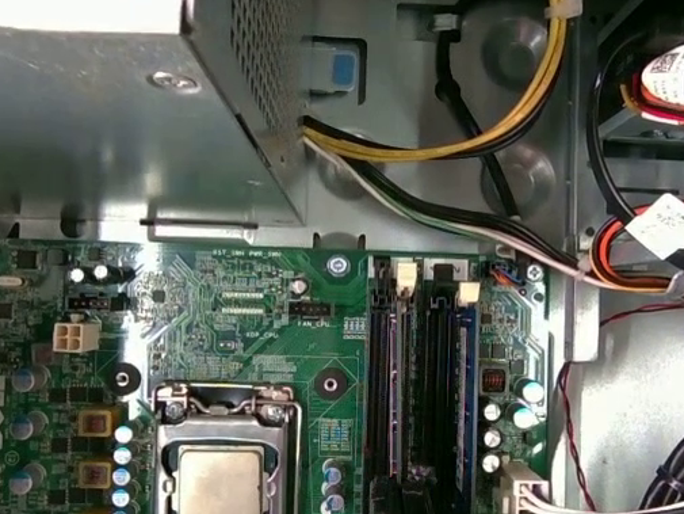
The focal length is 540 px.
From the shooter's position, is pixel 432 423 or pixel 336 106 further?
pixel 336 106

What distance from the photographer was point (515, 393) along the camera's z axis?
0.617 feet

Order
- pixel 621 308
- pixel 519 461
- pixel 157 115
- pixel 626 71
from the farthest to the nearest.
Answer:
pixel 621 308 > pixel 519 461 > pixel 626 71 > pixel 157 115

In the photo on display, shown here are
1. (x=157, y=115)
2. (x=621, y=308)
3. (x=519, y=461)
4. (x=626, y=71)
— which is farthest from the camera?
(x=621, y=308)

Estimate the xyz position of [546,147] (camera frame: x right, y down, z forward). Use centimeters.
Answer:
(8.1, -4.3, 21.1)

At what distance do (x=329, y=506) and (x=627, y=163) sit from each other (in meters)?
0.172

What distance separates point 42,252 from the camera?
0.654ft

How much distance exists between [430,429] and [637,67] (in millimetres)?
131

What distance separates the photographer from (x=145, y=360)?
0.195m

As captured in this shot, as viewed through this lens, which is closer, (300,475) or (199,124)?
(199,124)

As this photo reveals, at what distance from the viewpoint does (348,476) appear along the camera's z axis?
0.190 meters

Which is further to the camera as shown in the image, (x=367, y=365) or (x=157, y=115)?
(x=367, y=365)

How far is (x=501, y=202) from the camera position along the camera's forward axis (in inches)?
8.21

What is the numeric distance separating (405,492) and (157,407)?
10.1cm

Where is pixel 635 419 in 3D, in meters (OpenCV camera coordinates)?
(0.119, 0.066, 0.207)

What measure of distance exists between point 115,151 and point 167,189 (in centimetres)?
3.9

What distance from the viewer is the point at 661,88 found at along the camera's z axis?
14.5cm

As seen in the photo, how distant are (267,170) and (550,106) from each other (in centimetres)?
14.2

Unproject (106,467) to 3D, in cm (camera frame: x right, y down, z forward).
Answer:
(-8.2, 7.3, 18.5)

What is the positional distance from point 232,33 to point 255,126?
0.077 feet

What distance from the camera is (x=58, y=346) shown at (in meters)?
0.185

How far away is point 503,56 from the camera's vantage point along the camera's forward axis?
0.215m

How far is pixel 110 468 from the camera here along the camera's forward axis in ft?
0.607
